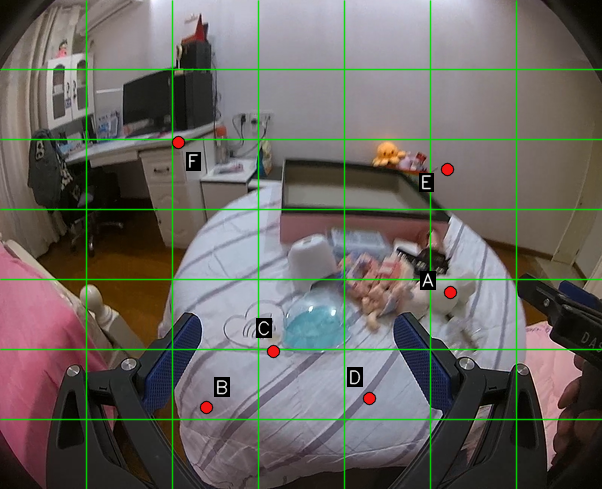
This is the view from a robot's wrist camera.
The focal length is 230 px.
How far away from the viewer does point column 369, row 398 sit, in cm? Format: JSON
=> {"estimate_cm": 16.1}
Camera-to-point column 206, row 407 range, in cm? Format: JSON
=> {"estimate_cm": 16.5}
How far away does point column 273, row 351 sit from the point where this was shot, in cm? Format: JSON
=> {"estimate_cm": 20.0}
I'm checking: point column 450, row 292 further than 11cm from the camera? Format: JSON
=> {"estimate": true}
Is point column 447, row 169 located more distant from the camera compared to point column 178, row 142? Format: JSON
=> {"estimate": true}
